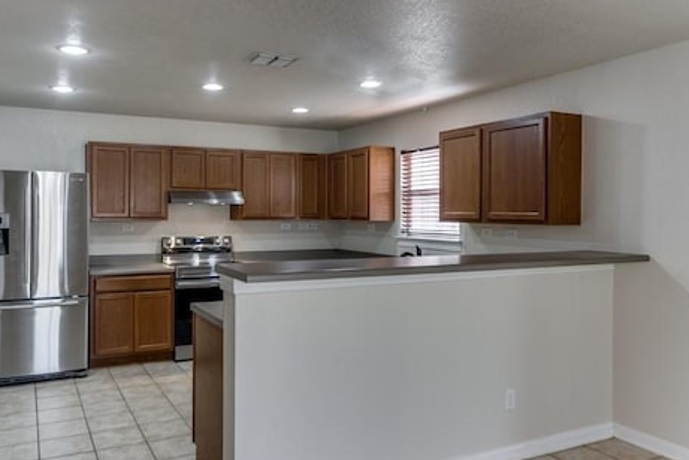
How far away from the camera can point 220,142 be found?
6.21 metres

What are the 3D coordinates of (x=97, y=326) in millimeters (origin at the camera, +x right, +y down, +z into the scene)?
(-2244, 875, 5002)

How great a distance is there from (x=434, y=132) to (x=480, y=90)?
0.84m

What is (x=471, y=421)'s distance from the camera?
128 inches

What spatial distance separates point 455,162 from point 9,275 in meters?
3.76

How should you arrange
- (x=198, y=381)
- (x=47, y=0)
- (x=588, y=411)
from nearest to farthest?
(x=47, y=0), (x=198, y=381), (x=588, y=411)

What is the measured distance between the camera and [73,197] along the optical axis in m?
4.74

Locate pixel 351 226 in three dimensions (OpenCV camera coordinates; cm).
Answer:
(8, -5, 679)

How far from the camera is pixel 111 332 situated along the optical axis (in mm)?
5058

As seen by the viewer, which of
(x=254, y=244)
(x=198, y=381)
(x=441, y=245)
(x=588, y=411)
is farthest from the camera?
(x=254, y=244)

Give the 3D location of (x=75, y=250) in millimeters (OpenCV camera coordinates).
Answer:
(-2344, 175, 4755)

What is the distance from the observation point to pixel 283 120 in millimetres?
6048

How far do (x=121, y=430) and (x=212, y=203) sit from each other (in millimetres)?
2740

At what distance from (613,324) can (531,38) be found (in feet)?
6.39

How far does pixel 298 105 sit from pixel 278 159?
4.11 feet

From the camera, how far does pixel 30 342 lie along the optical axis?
4.59 m

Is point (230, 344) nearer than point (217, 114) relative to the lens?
Yes

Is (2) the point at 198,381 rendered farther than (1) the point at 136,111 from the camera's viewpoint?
No

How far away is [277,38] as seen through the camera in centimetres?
319

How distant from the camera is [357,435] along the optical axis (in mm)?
2886

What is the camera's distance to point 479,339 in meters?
3.25

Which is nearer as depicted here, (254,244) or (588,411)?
(588,411)

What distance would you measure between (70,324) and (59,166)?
167 centimetres
